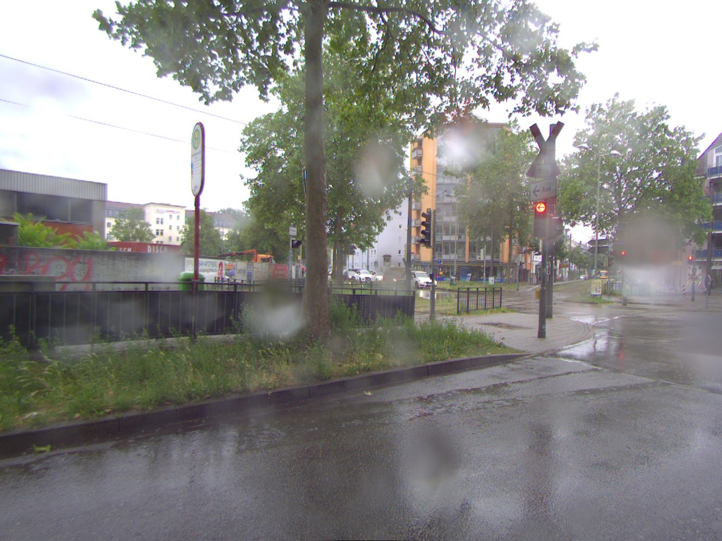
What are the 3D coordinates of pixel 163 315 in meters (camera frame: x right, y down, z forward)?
(-3.12, 0.68, 7.09)

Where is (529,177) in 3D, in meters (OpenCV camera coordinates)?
(4.10, -2.16, 10.71)

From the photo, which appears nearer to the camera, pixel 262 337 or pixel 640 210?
pixel 262 337

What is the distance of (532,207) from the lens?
10628mm

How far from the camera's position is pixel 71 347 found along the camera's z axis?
20.5 feet

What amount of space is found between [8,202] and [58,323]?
17154 mm

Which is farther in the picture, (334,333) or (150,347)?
(334,333)

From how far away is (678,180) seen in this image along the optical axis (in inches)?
1322

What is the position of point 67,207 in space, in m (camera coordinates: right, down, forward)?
(-15.38, -3.20, 23.67)

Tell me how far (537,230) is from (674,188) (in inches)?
1223

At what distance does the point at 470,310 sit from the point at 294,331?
36.6 feet

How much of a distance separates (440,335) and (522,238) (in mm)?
3767

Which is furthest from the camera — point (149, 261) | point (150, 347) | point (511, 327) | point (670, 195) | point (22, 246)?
point (670, 195)

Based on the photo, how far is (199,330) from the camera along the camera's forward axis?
733 centimetres

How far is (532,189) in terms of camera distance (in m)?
10.7

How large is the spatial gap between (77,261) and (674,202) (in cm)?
3933

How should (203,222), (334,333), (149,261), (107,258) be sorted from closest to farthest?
1. (334,333)
2. (107,258)
3. (149,261)
4. (203,222)

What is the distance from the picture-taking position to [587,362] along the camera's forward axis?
737 cm

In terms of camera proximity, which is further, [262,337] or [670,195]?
[670,195]

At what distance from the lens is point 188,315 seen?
24.2 feet

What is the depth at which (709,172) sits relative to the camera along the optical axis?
45.5 metres

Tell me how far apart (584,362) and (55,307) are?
26.5ft

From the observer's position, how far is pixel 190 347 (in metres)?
6.73
